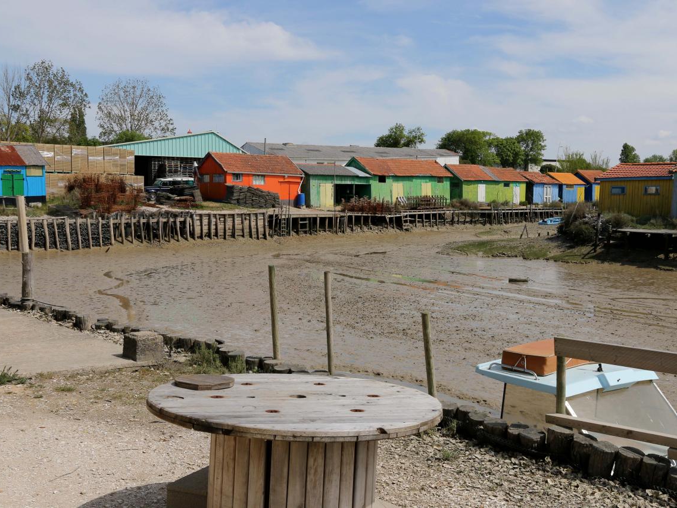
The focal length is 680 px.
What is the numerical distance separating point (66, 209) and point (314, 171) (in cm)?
2197

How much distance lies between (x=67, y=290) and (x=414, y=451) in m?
18.6

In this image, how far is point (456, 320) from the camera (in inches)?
734

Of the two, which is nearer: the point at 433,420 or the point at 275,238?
the point at 433,420

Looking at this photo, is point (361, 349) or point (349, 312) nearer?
point (361, 349)

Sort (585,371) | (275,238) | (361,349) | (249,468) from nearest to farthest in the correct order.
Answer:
(249,468) < (585,371) < (361,349) < (275,238)

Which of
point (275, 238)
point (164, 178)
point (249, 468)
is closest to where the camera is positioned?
point (249, 468)

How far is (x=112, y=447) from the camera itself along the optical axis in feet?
22.2

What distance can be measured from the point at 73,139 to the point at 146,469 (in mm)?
76318

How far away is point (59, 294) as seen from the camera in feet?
72.6

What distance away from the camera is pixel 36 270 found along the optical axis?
91.6 ft

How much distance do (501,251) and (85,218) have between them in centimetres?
2269

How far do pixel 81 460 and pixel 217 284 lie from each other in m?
18.9

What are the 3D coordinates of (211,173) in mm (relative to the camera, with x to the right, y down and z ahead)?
(-9692, -6194, 52530)

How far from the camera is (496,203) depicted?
221ft

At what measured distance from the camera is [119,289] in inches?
938

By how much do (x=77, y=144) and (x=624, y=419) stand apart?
244 ft

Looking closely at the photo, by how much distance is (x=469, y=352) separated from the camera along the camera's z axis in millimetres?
14764

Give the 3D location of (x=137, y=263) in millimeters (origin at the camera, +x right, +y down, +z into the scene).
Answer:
(-9190, 435, 31464)

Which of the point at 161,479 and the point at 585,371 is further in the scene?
the point at 585,371

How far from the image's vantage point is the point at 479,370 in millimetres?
8686

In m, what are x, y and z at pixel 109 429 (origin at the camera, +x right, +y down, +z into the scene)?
(-2.45, 1.87, 7.38)

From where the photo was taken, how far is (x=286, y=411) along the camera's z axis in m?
4.38
